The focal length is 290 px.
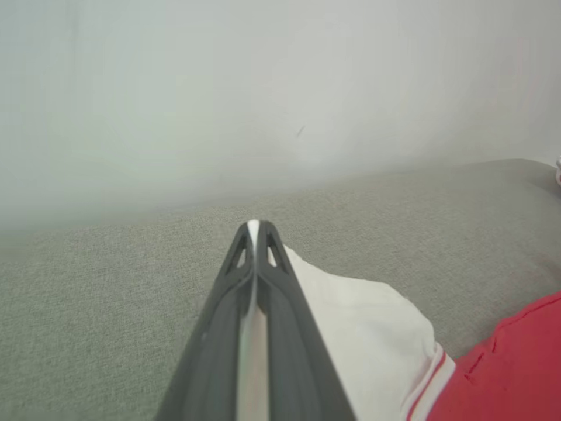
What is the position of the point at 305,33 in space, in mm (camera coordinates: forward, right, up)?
(351, 30, 213)

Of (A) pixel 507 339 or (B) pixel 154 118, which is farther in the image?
(B) pixel 154 118

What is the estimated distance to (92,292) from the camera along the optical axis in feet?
0.602

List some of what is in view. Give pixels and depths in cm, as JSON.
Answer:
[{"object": "pale wall", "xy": [169, 88], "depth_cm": 31.8}]

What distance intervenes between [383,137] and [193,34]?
1.156ft

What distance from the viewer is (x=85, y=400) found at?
0.433 feet

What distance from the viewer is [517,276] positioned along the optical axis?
0.303 metres

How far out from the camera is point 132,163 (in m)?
0.350

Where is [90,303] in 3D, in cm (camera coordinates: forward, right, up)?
(17.6, -12.7, -6.2)

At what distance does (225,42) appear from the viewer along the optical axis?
318 millimetres

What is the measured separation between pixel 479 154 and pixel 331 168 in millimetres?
394

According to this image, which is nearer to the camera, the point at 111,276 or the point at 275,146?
the point at 111,276

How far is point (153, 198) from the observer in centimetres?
39.1

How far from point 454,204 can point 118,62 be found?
429mm

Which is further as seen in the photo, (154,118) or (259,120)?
(259,120)

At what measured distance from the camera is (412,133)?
0.543 m

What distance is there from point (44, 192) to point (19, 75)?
0.137 metres

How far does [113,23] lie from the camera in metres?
0.261
